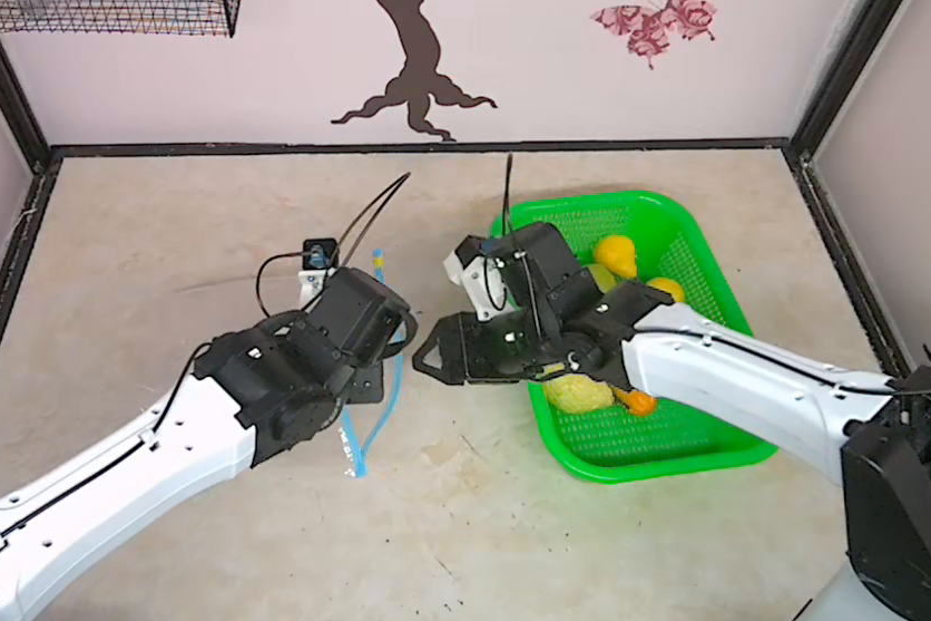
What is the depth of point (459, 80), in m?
1.20
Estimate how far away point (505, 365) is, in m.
0.76
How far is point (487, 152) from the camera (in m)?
1.23
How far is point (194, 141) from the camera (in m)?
1.28
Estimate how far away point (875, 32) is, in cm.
107.8
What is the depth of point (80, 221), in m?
1.16
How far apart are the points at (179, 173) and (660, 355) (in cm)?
83.3
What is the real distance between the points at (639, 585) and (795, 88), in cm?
78.2
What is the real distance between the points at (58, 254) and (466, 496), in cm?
64.5
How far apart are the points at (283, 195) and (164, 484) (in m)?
0.73
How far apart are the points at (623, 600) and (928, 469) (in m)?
0.42
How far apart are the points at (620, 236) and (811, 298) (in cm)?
26.8
